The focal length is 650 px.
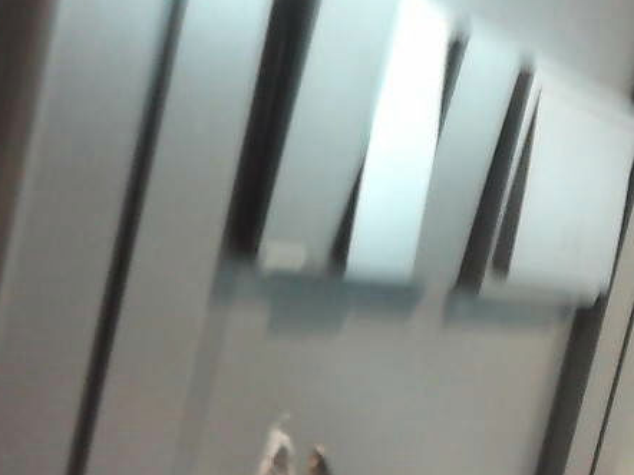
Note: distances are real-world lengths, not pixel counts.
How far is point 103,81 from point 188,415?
9.2 cm

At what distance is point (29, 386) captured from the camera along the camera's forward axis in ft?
0.488

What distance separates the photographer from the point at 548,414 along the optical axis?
0.292m

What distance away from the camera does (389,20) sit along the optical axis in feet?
0.610

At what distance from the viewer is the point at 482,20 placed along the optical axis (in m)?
0.210

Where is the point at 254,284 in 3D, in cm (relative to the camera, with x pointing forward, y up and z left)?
(18.5, -1.3, 1.7)

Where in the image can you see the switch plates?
(433, 149)

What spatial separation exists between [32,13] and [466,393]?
19.7 cm

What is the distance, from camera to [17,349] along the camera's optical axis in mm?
146

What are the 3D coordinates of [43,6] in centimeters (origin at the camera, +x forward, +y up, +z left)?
(13.5, 4.7, 5.5)

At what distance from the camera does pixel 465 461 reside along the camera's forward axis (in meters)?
0.262

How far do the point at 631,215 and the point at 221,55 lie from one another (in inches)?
7.98

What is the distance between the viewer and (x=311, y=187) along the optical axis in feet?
0.595

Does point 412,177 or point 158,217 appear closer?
point 158,217

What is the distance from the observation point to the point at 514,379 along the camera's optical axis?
0.886ft

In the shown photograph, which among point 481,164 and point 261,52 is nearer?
point 261,52

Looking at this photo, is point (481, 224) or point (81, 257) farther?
point (481, 224)

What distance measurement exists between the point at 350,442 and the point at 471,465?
0.236ft
